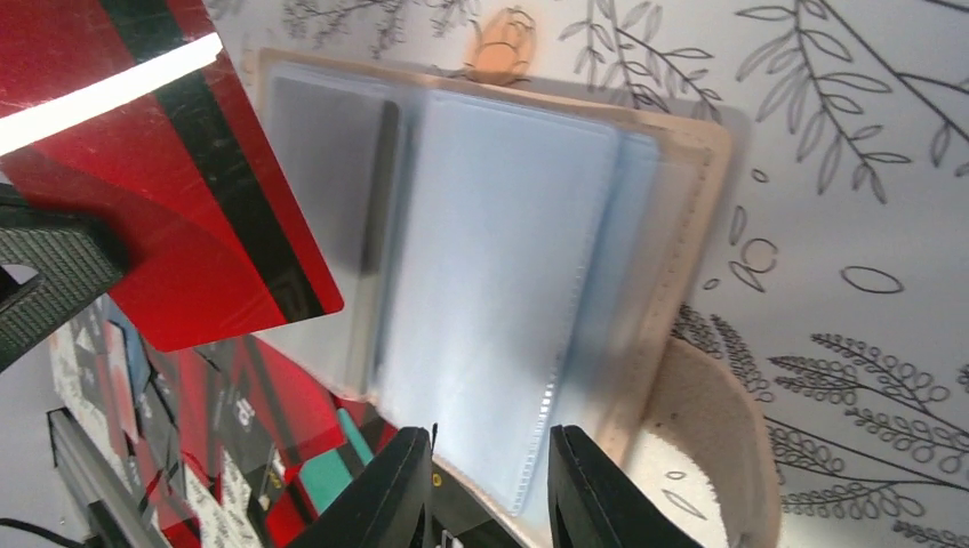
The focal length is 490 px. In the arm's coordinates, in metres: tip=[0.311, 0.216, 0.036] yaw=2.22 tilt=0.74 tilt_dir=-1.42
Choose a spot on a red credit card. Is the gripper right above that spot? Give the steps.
Red credit card: at (166, 166)
Where the gripper would land: (554, 419)
Gap right in the image ~ -0.068 m
Gap up in the image ~ 0.058 m
Image right, in the arm's axes = (cos(yaw), sin(yaw)) = (cos(2.22), sin(2.22)) = (-0.605, 0.797)
Image up, in the arm's axes = (-sin(yaw), cos(yaw)) = (-0.797, -0.605)
Move = gap right * image right + gap up * image up = -0.068 * (-0.605, 0.797) + 0.058 * (-0.797, -0.605) = (-0.005, -0.089) m
Goal = tip + move = (0.311, 0.216) + (-0.005, -0.089) = (0.306, 0.127) m
Distance to move = sqrt((-0.005)**2 + (-0.089)**2) = 0.089 m
Lined up (within 0.02 m)? 0.089 >= 0.02, so no
